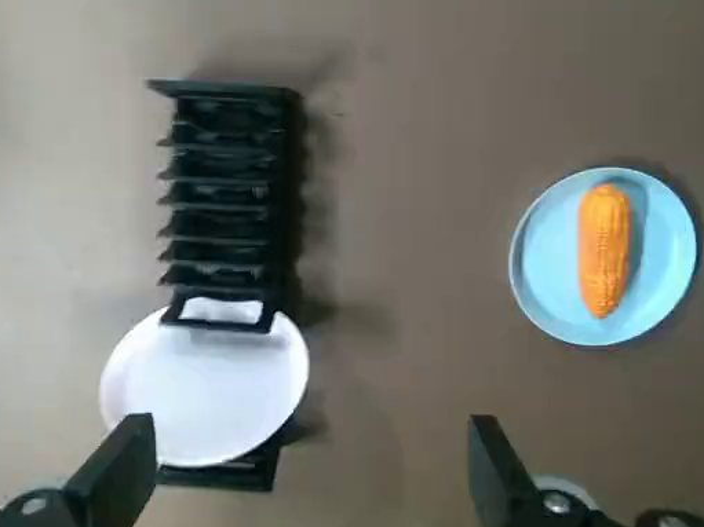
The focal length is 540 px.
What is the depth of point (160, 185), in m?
0.547
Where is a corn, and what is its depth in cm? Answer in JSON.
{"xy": [605, 209], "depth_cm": 49.9}
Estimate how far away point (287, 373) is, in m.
0.501
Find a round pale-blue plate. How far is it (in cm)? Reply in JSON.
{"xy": [543, 275], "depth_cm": 55.4}
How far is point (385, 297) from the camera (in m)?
0.566
